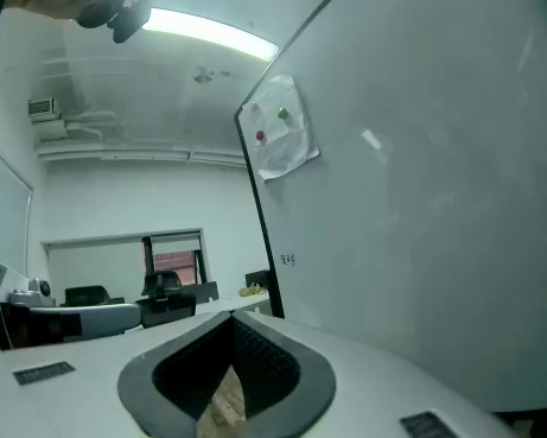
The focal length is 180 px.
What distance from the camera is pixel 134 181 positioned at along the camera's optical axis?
79.90 inches

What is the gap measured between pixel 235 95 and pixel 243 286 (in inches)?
109.86

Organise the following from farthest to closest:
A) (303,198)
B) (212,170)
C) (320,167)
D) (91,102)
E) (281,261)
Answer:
(212,170), (91,102), (281,261), (303,198), (320,167)

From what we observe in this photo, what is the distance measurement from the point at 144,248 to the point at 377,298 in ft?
8.475

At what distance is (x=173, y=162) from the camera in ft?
7.974

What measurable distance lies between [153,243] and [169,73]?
7.339 feet

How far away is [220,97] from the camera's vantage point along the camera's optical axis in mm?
2134

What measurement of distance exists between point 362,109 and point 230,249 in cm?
258.4

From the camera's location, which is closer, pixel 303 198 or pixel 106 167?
pixel 303 198

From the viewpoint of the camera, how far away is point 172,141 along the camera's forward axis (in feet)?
7.272

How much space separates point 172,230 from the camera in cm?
222.7

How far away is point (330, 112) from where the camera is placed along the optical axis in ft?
1.148

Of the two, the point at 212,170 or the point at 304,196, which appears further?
the point at 212,170

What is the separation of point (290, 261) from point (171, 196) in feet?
7.954

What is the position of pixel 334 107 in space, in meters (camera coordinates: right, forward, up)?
(0.132, 0.342, 0.227)

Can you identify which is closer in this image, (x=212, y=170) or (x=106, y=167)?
(x=106, y=167)

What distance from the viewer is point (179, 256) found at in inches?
91.55

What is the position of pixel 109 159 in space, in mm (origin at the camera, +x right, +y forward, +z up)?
(-2139, 1722, 846)

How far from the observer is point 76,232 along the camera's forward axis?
56.46 inches

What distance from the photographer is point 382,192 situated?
0.297 metres

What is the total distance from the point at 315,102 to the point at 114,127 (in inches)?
106.33

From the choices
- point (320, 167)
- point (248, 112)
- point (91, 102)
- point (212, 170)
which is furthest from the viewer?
point (212, 170)

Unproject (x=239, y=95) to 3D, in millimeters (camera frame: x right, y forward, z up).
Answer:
(-410, 2211, 1732)
